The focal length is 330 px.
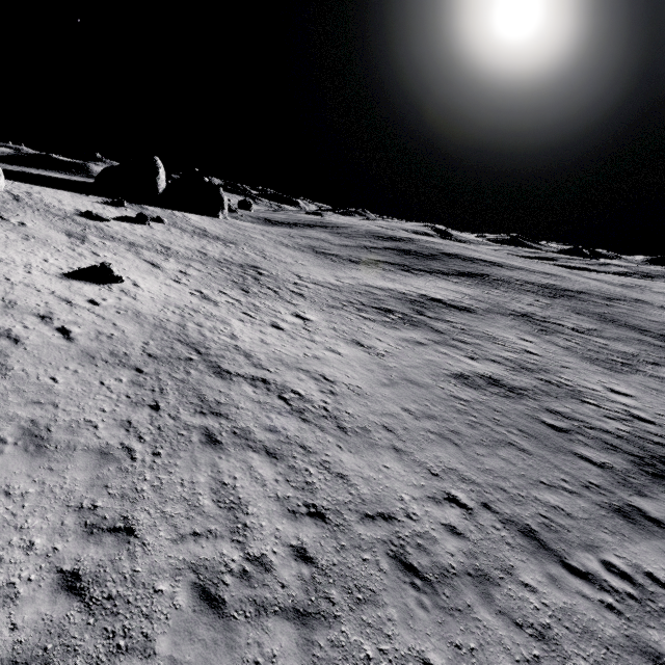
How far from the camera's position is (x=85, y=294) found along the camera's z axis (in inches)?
627

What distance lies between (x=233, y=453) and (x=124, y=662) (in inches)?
182

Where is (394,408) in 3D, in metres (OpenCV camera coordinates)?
(2.56, 3.16, 13.77)

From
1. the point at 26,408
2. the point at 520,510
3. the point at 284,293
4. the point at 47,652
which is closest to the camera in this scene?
the point at 47,652

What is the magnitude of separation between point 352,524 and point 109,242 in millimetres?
27674

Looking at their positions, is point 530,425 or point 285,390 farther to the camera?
point 530,425

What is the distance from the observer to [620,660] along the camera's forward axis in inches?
262

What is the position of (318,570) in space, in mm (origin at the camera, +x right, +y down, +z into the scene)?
(-293, 4989, 6957)

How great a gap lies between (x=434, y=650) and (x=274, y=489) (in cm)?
454

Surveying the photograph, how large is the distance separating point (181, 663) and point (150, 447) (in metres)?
4.83

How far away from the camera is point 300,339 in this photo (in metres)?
18.4

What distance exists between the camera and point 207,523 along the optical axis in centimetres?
727

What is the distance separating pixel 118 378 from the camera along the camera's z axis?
1092cm

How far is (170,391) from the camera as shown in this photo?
1109 cm

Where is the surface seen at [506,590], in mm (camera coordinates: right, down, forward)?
(3920, 5815, 7488)

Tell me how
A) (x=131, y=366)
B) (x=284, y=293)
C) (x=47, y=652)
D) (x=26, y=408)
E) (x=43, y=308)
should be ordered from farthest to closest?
1. (x=284, y=293)
2. (x=43, y=308)
3. (x=131, y=366)
4. (x=26, y=408)
5. (x=47, y=652)

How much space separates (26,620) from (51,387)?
6.36 meters

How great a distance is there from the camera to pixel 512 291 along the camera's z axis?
148ft

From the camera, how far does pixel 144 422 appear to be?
948 cm

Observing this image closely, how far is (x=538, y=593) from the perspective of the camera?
7598mm

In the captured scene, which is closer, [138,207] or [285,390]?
[285,390]

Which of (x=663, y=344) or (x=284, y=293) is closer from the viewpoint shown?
(x=284, y=293)

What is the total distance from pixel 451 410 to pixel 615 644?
8.25m
